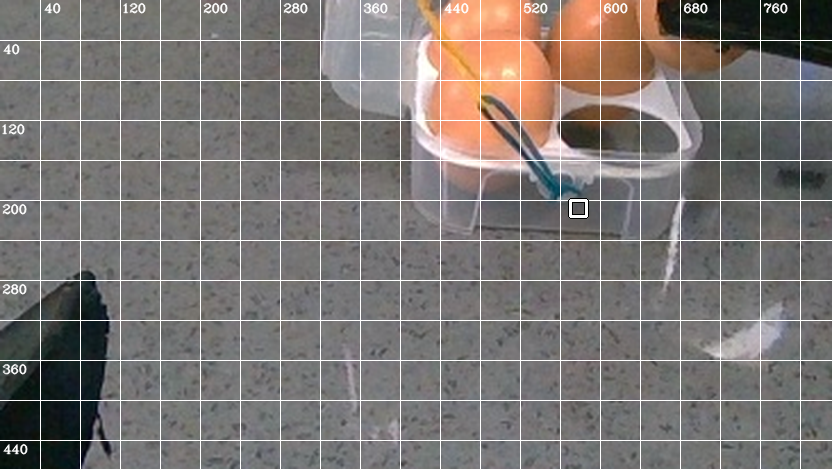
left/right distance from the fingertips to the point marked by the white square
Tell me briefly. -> 0.055 metres right, roughly.
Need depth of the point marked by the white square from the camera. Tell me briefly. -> 0.311 metres or so.
